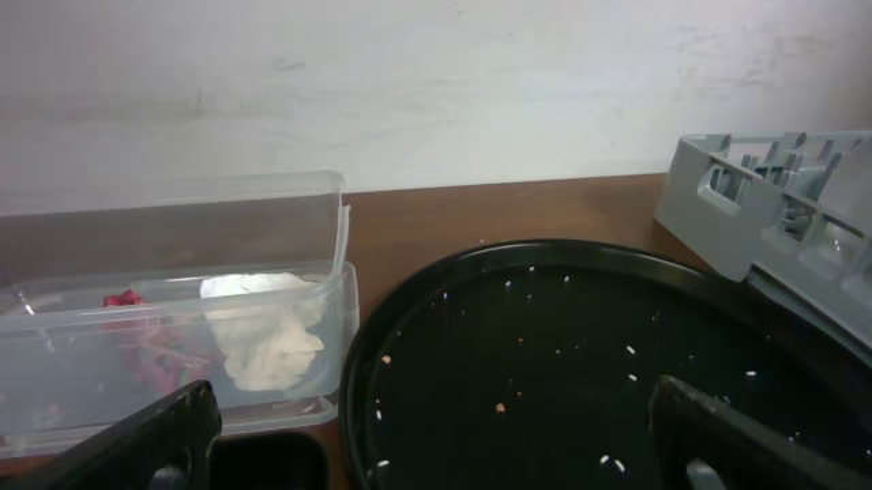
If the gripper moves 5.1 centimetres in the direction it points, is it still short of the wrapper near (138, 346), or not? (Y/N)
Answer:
Y.
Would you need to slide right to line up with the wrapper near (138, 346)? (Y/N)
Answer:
N.
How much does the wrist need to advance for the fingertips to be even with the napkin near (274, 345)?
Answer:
14.1 centimetres in the pointing direction.
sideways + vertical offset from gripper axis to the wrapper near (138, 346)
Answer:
You'd move 16.6 centimetres left and 8.6 centimetres down.
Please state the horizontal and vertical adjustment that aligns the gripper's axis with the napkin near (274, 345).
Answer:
Move the gripper 9.7 centimetres left and 9.8 centimetres down.
